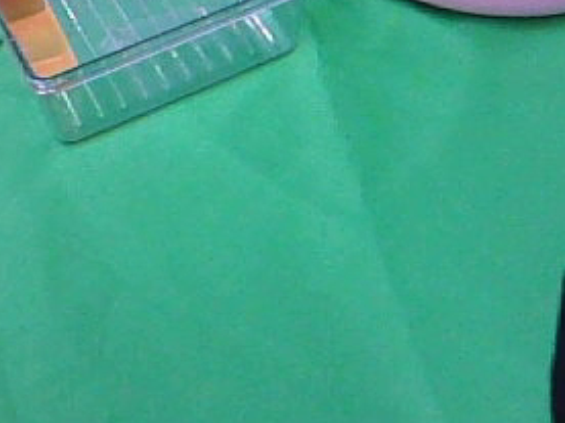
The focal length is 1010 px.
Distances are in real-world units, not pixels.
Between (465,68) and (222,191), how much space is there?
12.9 centimetres

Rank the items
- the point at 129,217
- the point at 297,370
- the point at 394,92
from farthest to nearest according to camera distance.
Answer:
the point at 394,92
the point at 129,217
the point at 297,370

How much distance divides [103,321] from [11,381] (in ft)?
0.13

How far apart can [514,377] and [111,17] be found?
24.5cm

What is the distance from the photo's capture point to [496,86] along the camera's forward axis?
1.502ft

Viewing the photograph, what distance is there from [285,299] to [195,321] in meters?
0.04

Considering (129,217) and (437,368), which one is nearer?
(437,368)

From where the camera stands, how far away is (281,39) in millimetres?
461

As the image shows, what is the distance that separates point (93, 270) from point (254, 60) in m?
0.12

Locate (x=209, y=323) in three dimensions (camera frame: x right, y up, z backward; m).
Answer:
(-0.028, -0.042, -0.394)

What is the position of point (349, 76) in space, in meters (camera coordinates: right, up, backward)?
(0.031, 0.062, -0.460)

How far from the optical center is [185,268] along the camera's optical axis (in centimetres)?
40.6

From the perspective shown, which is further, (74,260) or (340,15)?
(340,15)

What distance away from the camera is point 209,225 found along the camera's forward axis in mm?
417

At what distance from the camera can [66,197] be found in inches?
16.68

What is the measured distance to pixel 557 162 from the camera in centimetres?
43.6

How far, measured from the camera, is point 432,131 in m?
0.44

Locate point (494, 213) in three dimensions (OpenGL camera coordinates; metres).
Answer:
(0.086, 0.000, -0.422)

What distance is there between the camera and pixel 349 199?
42.5 cm

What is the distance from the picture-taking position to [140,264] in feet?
1.33

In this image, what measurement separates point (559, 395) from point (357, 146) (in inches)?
12.49

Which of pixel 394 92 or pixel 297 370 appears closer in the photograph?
pixel 297 370

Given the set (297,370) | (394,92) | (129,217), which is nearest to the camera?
(297,370)
